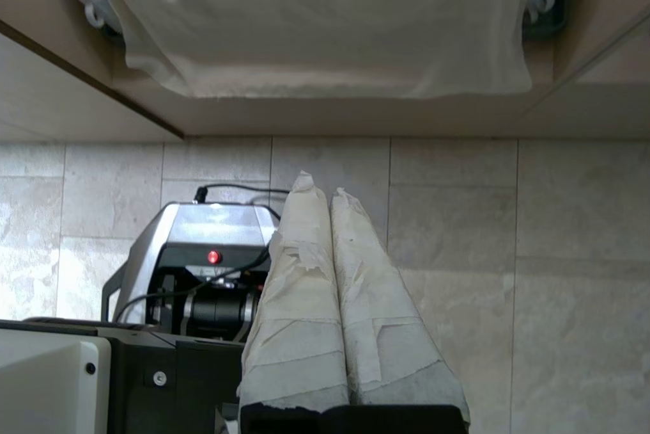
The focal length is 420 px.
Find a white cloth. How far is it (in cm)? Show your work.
Location: (231, 48)
Endpoints: (126, 49), (521, 49)
Size in pixels = 521 - 126 = 395 px
Real size ~ 67.8 cm
Distance = focal length * real size / size in pixels = 420 * 67.8 / 395 = 72.1 cm
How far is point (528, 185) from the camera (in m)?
1.075
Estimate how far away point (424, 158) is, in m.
1.113
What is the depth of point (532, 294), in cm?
107.7
